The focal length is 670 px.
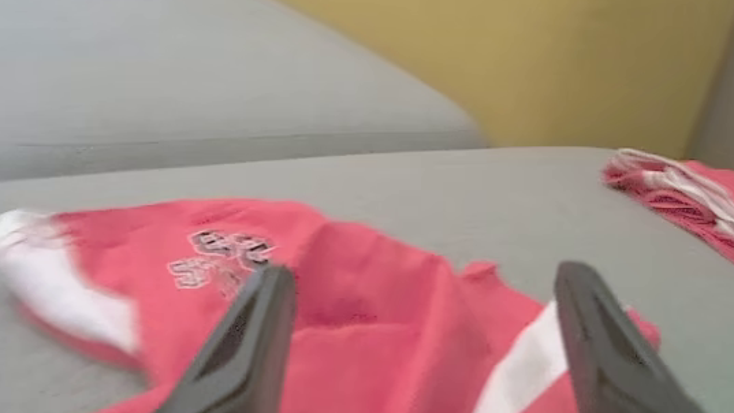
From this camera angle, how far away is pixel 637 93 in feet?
2.684

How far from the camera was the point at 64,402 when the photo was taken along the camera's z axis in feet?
0.747

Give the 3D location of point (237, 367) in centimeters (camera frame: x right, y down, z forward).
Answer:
(-1.6, 1.9, 8.1)

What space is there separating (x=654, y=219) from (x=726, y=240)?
0.052m

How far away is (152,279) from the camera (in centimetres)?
26.1

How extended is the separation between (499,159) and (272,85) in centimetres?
27.1

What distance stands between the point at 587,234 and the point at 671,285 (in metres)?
0.064

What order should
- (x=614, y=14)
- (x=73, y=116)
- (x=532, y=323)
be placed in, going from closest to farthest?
(x=532, y=323), (x=73, y=116), (x=614, y=14)

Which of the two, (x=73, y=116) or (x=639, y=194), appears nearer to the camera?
(x=639, y=194)

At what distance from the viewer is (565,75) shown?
780 millimetres

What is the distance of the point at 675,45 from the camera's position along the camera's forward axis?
0.813 meters

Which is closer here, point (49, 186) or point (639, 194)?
point (49, 186)

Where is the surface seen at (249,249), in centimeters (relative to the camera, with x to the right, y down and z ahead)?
(-5.0, 1.9, 29.3)

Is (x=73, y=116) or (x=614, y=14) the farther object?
(x=614, y=14)

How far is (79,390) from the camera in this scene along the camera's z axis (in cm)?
23.4

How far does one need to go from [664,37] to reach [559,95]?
0.500ft

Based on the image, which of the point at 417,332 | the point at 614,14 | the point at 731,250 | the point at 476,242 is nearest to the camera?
the point at 417,332

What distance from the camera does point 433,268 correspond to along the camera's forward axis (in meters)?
0.255

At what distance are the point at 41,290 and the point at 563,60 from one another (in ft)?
2.158

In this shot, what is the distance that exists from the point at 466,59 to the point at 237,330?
84.0cm

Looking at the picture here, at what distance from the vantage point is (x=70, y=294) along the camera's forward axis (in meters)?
0.255

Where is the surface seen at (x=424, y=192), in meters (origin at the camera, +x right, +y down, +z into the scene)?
(0.039, -0.010, 0.447)

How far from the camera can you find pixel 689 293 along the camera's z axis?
1.221ft
